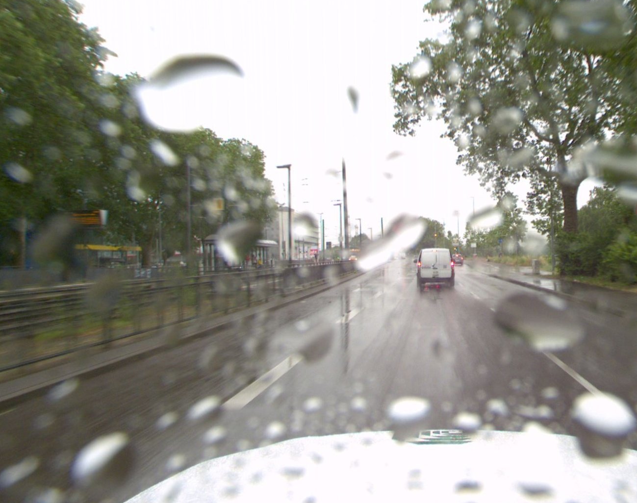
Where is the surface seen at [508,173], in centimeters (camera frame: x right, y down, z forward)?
(1237, -500, 2897)

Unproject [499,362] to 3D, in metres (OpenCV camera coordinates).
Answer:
(2.52, 1.53, 6.21)

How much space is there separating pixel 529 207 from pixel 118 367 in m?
26.5

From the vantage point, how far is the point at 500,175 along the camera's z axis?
28.9m

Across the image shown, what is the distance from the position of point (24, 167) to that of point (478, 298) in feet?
125

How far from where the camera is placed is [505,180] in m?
29.4

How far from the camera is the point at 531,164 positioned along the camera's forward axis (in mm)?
26632

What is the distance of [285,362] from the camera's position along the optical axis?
6956 mm

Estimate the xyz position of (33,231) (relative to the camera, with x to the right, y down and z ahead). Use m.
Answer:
(-32.12, -2.38, 64.93)

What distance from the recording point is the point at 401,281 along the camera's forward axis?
818 inches

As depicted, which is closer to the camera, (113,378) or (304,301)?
(113,378)

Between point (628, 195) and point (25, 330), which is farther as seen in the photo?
point (628, 195)

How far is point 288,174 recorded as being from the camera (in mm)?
18244

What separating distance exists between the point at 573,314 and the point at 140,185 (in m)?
44.9

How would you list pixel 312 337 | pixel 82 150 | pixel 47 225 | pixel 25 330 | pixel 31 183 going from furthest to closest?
1. pixel 47 225
2. pixel 31 183
3. pixel 82 150
4. pixel 312 337
5. pixel 25 330

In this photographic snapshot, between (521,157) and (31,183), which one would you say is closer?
(521,157)

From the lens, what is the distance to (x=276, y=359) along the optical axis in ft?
23.9

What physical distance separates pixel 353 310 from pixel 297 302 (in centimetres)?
300

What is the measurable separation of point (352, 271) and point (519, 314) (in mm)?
24204

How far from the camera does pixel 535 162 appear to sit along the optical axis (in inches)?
991

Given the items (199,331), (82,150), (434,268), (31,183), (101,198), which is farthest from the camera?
(101,198)

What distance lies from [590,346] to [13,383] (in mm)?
7610

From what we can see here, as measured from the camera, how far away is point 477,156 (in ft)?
94.2
